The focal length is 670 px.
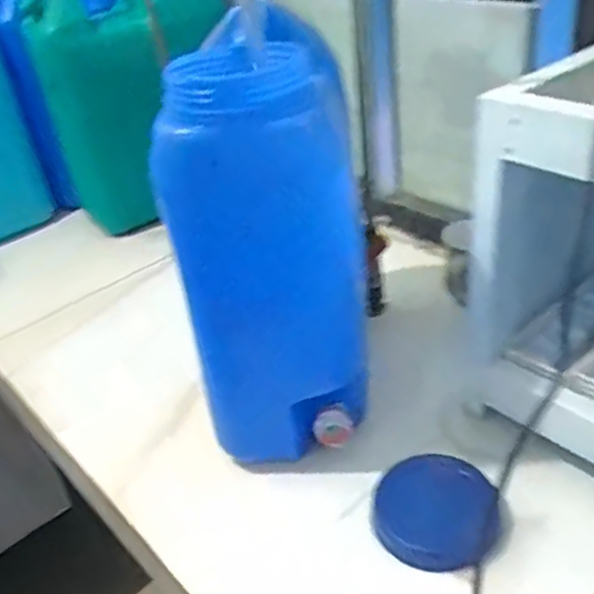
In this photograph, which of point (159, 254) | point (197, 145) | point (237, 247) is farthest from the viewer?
point (159, 254)

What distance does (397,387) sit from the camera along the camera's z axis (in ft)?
2.67

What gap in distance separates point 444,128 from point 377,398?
40.1 centimetres

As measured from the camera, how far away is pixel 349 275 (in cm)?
64.1

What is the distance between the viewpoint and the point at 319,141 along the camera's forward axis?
558 millimetres

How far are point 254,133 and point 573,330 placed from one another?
422mm

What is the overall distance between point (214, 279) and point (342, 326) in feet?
0.44

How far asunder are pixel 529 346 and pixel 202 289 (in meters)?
0.36

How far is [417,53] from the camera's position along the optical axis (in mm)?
897

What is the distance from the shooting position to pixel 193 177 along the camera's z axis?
54.8 cm

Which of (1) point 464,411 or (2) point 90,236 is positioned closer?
(1) point 464,411

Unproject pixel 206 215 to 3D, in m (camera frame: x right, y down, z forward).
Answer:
(-0.077, -0.069, 0.574)

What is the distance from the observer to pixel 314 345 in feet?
2.15

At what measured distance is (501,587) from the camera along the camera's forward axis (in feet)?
1.94

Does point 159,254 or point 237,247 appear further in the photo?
point 159,254

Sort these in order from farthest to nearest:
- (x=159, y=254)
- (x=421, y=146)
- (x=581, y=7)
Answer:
(x=159, y=254) > (x=421, y=146) > (x=581, y=7)

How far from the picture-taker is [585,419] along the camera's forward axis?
56.5 centimetres

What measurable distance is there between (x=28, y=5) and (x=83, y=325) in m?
0.50

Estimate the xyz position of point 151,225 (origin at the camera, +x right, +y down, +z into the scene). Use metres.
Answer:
(-0.253, -0.124, 1.181)

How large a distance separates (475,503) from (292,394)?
20.1 centimetres

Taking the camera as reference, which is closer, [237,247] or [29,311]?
[237,247]

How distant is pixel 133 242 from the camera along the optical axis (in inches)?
44.84

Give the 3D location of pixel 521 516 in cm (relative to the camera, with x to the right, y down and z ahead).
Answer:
(21.7, 21.2, 64.1)
